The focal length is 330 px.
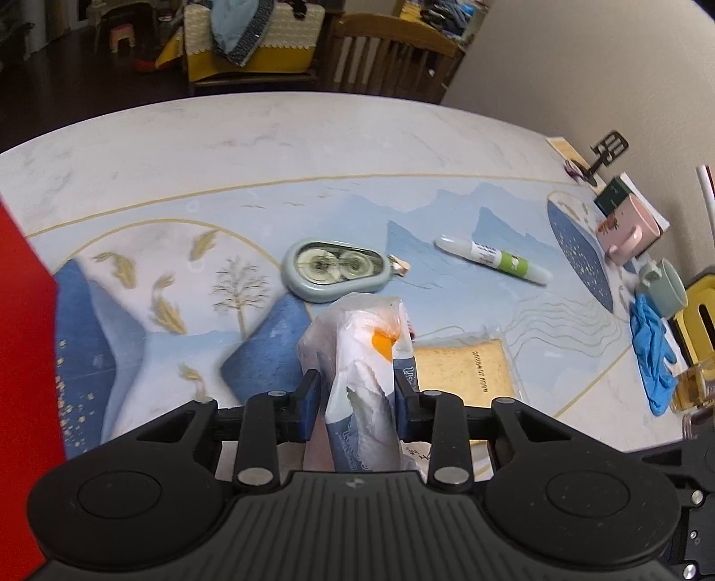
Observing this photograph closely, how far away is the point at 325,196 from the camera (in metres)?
0.299

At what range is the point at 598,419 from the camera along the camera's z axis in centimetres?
26.2

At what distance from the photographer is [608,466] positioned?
5.0cm

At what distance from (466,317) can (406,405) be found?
0.186 m

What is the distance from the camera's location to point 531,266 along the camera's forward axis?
30.8cm

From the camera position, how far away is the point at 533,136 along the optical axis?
559mm

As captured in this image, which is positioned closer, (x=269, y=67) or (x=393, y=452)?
(x=393, y=452)

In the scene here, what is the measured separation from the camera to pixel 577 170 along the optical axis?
0.516 metres

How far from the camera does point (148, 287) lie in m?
0.211

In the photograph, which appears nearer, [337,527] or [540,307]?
[337,527]

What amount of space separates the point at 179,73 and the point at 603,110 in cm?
217.9

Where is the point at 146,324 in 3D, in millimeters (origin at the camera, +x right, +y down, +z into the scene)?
(-143, 17, 199)

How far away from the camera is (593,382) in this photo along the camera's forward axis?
284 mm

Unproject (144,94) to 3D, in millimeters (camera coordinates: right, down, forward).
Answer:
(-1218, -1186, 1384)

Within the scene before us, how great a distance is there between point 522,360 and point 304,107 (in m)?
0.377

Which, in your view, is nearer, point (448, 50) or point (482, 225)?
point (482, 225)

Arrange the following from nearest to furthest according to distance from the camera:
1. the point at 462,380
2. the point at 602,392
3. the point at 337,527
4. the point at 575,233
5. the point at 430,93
the point at 337,527 < the point at 462,380 < the point at 602,392 < the point at 575,233 < the point at 430,93

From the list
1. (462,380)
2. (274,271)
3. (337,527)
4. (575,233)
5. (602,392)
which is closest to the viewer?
(337,527)

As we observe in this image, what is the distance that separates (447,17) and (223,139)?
3.362 m

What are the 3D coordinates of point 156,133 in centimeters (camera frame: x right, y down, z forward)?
(-21.6, -18.1, 28.8)

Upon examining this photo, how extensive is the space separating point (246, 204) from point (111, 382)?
0.589 feet

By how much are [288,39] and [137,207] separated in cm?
160.8

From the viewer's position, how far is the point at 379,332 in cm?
13.5
